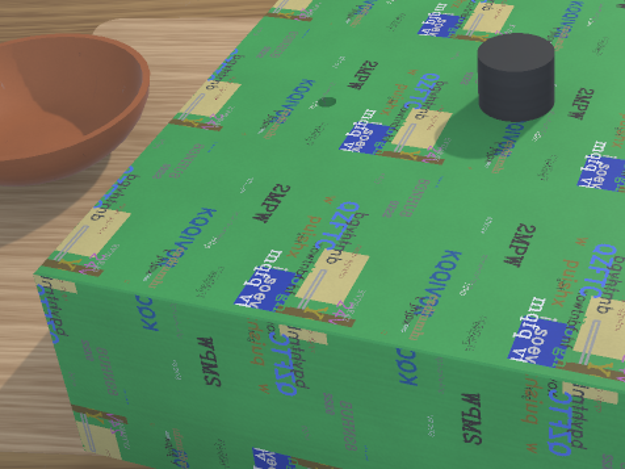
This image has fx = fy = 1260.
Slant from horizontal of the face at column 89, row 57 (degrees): 65 degrees
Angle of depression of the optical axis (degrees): 37 degrees
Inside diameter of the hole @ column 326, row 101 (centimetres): 0.6 centimetres
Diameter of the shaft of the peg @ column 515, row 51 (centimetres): 2.4 centimetres
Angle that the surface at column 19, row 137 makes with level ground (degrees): 0 degrees
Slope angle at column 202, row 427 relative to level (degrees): 90 degrees
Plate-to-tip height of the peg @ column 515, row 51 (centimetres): 1.8 centimetres
